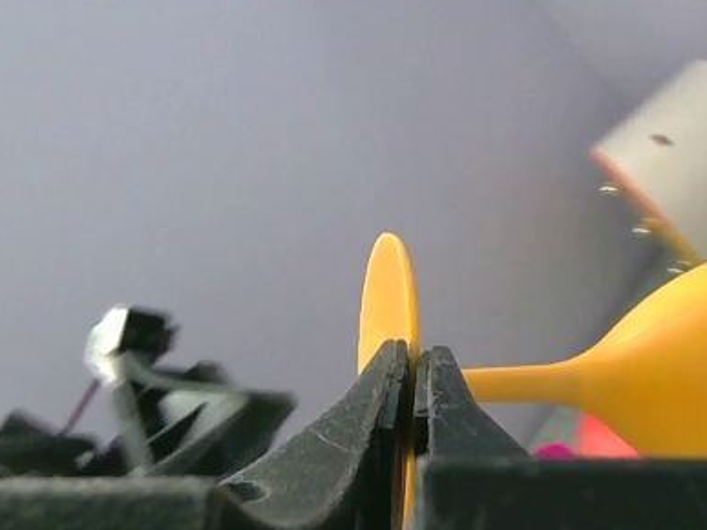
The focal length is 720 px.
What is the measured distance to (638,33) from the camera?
3.010 ft

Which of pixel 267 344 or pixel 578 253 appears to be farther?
pixel 578 253

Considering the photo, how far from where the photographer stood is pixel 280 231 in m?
0.909

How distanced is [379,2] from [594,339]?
0.573 metres

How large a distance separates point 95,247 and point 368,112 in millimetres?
366

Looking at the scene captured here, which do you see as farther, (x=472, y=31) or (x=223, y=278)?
(x=472, y=31)

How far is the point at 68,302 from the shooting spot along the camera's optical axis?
33.15 inches

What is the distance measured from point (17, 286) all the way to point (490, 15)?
0.683 meters

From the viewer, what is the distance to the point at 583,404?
0.179 m

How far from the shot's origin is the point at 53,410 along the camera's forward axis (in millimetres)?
841

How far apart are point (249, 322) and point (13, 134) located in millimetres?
328

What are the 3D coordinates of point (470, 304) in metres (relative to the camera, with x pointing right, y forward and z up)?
(0.164, 0.988, -0.054)

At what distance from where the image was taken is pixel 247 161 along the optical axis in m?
0.894

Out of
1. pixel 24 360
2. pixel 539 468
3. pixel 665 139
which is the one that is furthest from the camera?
pixel 24 360

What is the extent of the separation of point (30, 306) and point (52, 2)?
33.3 centimetres

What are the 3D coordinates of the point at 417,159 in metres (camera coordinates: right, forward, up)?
(0.087, 0.959, 0.140)

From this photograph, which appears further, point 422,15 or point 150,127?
point 422,15

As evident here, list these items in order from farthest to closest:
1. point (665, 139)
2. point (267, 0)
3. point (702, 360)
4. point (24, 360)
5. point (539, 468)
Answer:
point (267, 0) > point (24, 360) > point (665, 139) > point (702, 360) > point (539, 468)

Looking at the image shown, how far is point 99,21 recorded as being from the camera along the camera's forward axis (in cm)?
84.2

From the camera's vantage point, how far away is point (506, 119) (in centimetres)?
99.6

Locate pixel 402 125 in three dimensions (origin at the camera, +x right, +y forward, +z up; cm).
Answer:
(6.7, 95.1, 18.5)

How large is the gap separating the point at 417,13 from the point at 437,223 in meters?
0.281

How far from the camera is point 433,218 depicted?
969mm
